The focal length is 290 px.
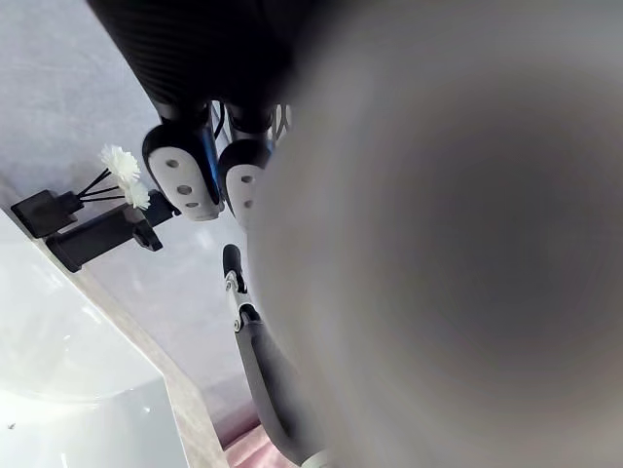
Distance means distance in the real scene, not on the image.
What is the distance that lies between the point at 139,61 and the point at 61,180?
1.410ft

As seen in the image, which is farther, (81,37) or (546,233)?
(81,37)

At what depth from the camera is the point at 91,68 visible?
0.359 meters

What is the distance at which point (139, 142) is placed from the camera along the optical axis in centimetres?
41.1

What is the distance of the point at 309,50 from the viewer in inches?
2.36

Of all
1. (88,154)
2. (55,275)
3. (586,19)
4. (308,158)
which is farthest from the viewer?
(88,154)

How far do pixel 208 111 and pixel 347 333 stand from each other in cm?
7.0

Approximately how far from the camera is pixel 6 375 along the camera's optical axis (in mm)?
289

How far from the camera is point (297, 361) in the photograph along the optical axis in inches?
3.48

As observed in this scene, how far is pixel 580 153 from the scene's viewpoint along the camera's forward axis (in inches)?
1.80

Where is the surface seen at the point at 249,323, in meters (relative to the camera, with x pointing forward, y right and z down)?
(0.178, -0.042, 0.048)

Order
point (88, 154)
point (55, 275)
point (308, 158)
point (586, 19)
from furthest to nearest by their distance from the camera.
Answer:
point (88, 154)
point (55, 275)
point (308, 158)
point (586, 19)

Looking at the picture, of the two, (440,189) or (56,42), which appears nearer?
(440,189)

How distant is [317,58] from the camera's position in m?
0.062

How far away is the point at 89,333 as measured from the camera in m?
0.342

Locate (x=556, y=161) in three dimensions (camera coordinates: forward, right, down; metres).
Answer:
(0.047, 0.038, -0.013)

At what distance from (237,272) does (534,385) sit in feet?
0.643

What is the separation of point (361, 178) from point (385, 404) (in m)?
0.057

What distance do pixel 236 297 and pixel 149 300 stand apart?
1.196ft

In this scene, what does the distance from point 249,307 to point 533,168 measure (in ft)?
0.560

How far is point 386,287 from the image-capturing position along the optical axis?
6.4 cm

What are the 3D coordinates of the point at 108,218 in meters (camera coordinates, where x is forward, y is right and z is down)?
(0.359, -0.256, -0.030)

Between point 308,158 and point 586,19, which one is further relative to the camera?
point 308,158
